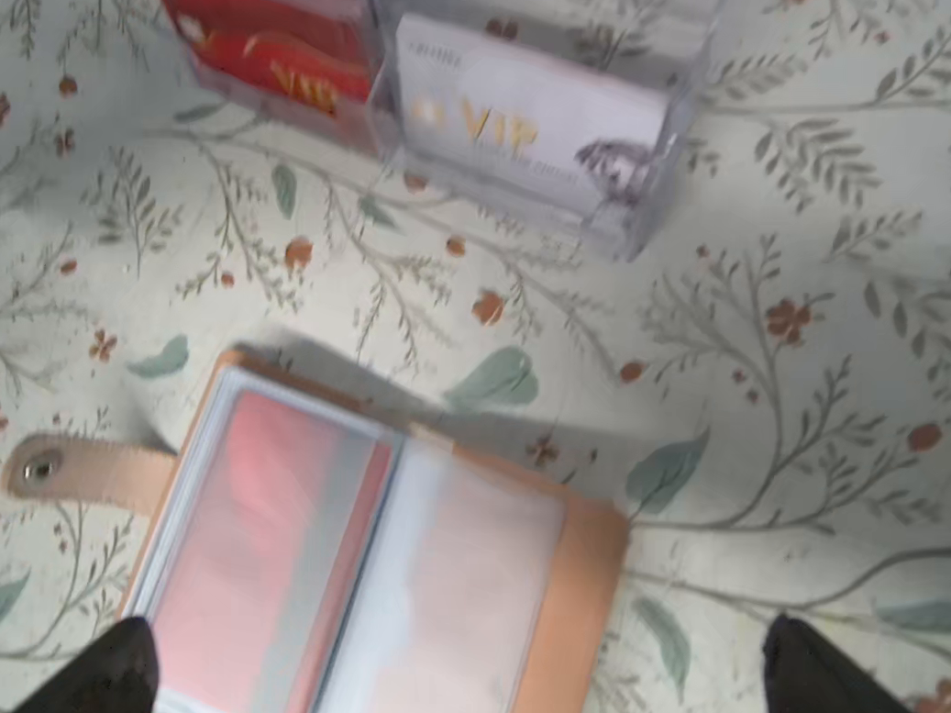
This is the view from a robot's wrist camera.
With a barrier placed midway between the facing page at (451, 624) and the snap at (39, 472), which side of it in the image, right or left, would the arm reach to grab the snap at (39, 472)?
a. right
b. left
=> b
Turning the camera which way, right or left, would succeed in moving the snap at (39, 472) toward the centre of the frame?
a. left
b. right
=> a
